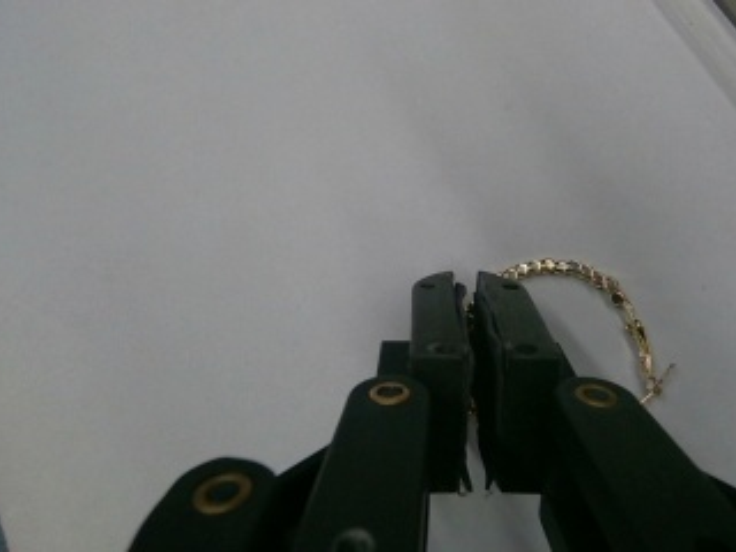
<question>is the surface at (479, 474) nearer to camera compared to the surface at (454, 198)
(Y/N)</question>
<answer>Y</answer>
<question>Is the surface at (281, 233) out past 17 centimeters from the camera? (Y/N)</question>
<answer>N</answer>
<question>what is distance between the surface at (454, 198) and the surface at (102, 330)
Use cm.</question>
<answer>Around 9.0 centimeters, point to point.</answer>
